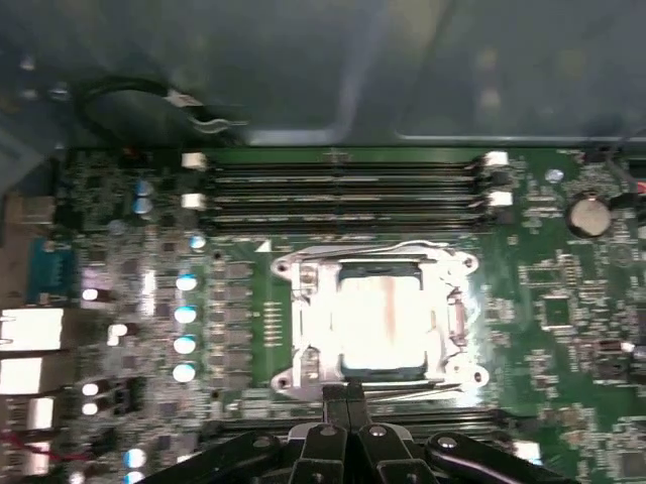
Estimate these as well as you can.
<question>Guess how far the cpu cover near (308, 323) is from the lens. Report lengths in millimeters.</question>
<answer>Estimated at 191 millimeters.</answer>
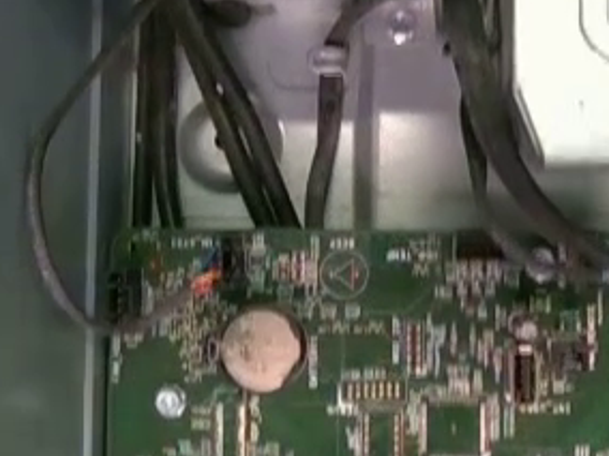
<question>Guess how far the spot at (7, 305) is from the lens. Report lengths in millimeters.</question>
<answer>Estimated at 179 millimeters.</answer>
